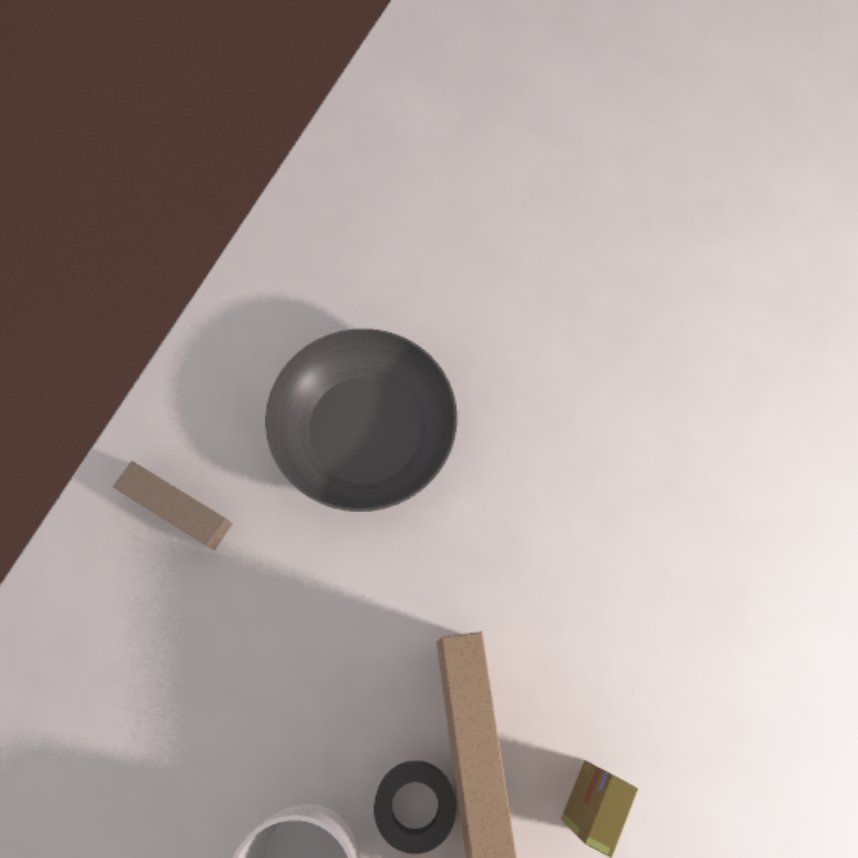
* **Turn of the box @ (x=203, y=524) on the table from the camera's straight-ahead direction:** 63 degrees
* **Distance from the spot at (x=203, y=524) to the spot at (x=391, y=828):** 24.6 cm
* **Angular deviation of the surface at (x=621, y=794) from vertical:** 90 degrees
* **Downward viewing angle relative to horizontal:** 73 degrees
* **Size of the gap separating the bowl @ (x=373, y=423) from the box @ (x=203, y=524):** 5.3 cm
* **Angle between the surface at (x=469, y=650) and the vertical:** 90 degrees
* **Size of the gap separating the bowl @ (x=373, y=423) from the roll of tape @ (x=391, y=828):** 17.4 cm
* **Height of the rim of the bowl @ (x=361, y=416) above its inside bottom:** 3.2 cm
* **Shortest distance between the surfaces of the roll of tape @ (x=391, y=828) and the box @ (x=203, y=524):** 20.3 cm
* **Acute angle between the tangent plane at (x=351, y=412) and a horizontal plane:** 0 degrees
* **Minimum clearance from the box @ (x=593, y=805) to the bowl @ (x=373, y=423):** 21.8 cm
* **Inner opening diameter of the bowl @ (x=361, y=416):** 13.8 cm
